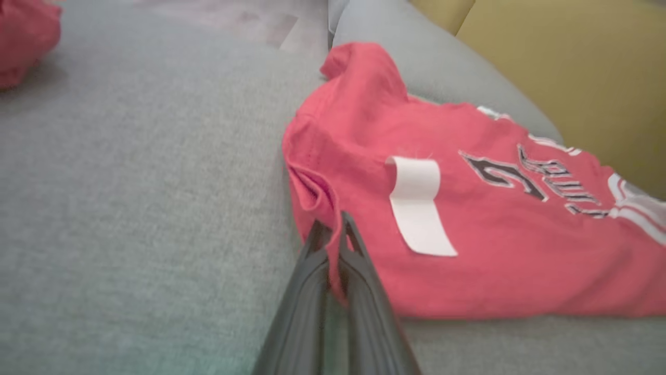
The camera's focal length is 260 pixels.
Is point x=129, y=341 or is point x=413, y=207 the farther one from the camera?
point x=413, y=207
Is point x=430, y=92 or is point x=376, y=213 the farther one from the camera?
point x=430, y=92
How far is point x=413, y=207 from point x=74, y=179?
0.151 meters
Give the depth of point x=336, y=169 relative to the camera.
0.127 meters
